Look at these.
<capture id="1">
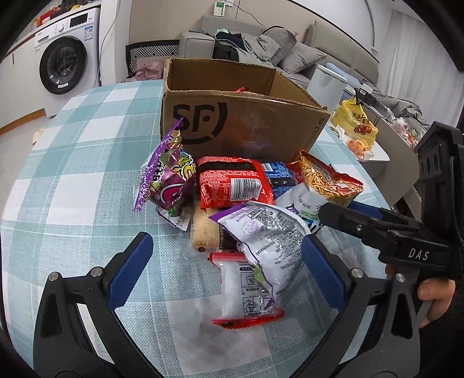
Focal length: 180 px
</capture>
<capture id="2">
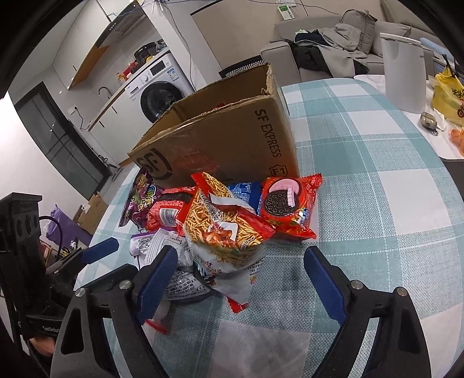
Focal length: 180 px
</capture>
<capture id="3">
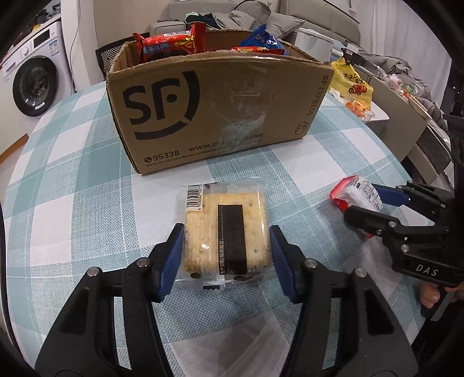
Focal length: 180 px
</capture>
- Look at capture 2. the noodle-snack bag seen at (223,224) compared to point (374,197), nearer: The noodle-snack bag seen at (223,224).
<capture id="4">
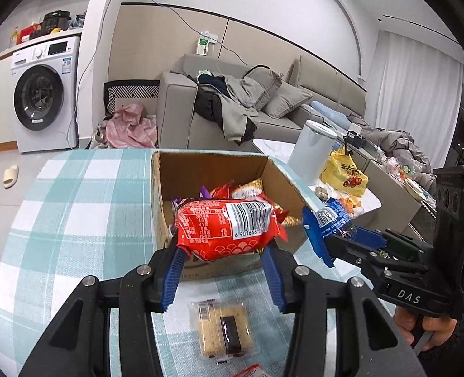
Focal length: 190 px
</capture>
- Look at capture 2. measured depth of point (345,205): 6 inches.
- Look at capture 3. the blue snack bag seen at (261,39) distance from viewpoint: 7 inches.
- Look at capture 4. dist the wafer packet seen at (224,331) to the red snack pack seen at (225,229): 8 inches.
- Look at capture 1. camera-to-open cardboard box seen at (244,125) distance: 9 inches.
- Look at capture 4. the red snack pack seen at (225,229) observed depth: 4 inches.
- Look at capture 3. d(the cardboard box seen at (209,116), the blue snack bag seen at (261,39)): 5 inches.
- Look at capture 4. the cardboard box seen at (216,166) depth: 15 inches.
